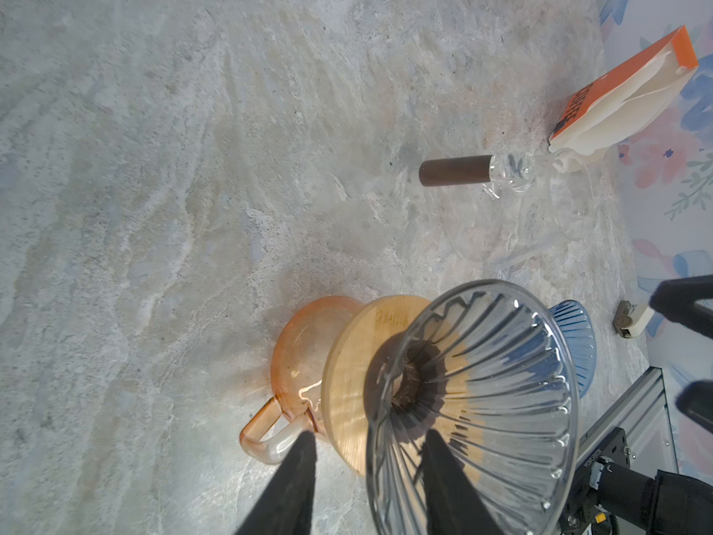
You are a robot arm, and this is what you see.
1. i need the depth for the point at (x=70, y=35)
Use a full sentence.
The range from the camera to the point at (x=70, y=35) is 19.5 centimeters.
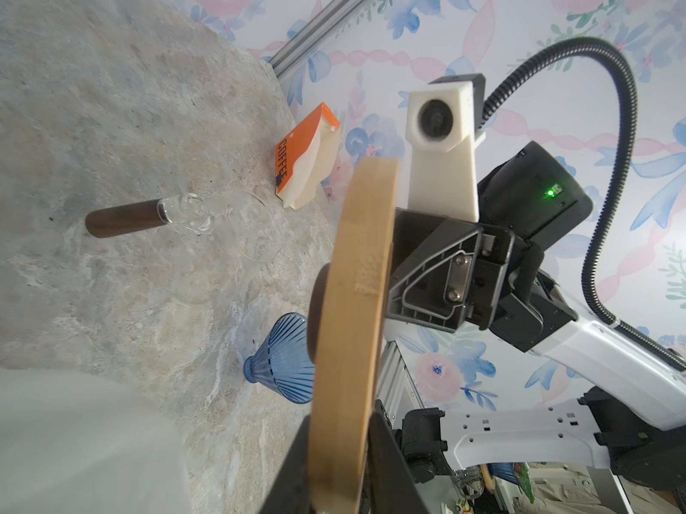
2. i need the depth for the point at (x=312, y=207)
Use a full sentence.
The range from the camera to the point at (x=312, y=207) is 64.2 centimeters.
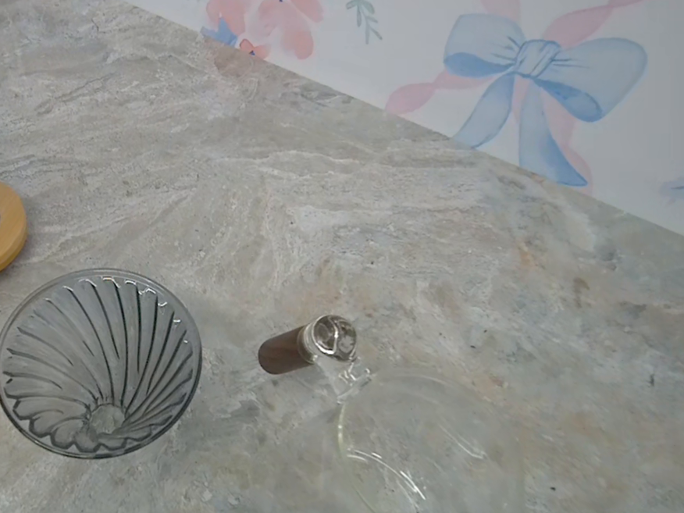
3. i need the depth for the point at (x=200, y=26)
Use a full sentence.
The range from the camera to the point at (x=200, y=26) is 63.4 centimeters.
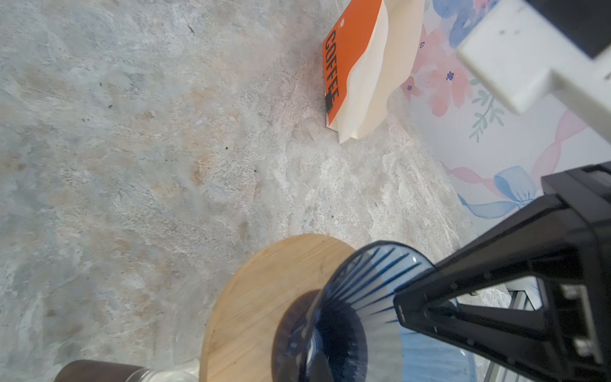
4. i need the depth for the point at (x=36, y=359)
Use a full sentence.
The range from the camera to the point at (x=36, y=359) is 17.9 centimeters.
